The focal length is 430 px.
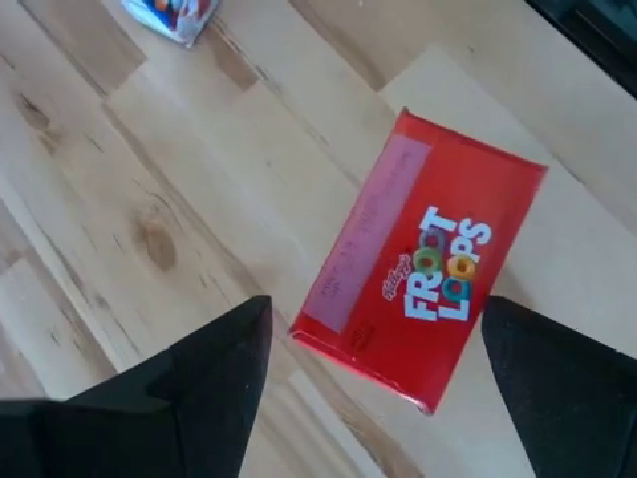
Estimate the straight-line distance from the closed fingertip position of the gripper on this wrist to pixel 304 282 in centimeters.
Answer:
13.3

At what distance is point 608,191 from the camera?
21.1 cm

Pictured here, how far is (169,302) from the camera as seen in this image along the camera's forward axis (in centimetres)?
25.5

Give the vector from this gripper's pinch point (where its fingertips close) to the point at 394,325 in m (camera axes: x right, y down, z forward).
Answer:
(0.002, 0.002, -0.002)

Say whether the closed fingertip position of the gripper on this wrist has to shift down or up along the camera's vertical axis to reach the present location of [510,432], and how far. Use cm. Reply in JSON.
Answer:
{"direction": "down", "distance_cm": 7.7}

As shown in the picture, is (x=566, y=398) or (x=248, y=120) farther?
(x=248, y=120)

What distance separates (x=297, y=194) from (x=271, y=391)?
0.360ft

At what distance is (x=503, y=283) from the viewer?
217 mm

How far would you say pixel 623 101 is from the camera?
0.702 ft

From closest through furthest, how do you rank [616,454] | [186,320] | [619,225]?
[616,454]
[619,225]
[186,320]

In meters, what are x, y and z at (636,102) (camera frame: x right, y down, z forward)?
(0.166, -0.071, 0.213)

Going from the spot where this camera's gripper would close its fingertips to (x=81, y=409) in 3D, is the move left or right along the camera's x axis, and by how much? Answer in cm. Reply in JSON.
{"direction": "left", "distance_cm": 3.9}

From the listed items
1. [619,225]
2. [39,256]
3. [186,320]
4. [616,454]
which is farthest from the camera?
[39,256]

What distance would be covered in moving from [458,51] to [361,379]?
0.19 m

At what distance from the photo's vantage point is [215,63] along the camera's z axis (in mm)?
268

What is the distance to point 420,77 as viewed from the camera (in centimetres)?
23.9

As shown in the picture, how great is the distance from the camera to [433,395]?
0.10m

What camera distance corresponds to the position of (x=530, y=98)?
225 mm

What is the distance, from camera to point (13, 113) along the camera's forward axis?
29.6cm

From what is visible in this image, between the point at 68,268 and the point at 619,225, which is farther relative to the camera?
the point at 68,268

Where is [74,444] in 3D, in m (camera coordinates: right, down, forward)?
(-0.022, 0.018, 0.040)

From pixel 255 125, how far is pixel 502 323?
0.20 m

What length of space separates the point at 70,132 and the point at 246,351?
262mm

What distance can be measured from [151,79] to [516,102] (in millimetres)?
219

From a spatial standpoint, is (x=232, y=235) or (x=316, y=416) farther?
(x=232, y=235)

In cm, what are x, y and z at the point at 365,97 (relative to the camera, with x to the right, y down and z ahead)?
(2.7, -8.1, 24.4)

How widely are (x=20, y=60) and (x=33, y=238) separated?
123 millimetres
